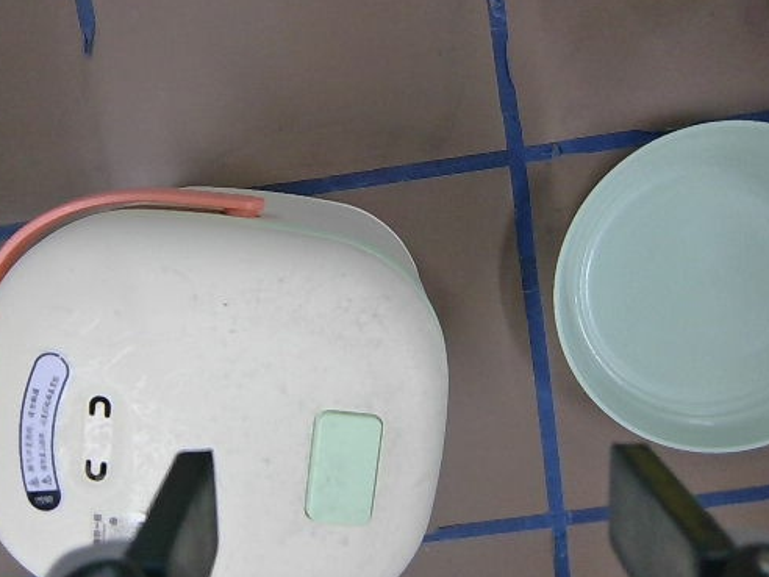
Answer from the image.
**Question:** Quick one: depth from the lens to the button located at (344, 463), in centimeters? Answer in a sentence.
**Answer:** The depth of the button located at (344, 463) is 27.6 cm.

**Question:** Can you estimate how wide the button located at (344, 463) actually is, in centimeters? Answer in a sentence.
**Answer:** To fit around the button located at (344, 463), the fingers should spread 2.6 cm.

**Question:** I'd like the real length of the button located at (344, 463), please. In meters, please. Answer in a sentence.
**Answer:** The real-world length of the button located at (344, 463) comes to approximately 0.046 m.

